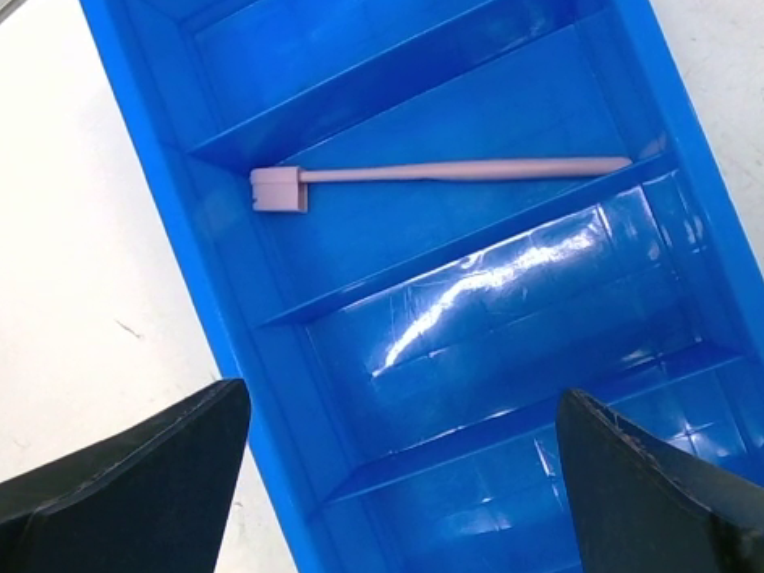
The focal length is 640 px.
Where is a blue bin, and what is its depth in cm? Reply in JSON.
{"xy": [408, 326], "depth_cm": 31.9}
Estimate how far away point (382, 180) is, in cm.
31.1
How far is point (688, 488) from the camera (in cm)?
8.6
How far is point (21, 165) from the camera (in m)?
0.362
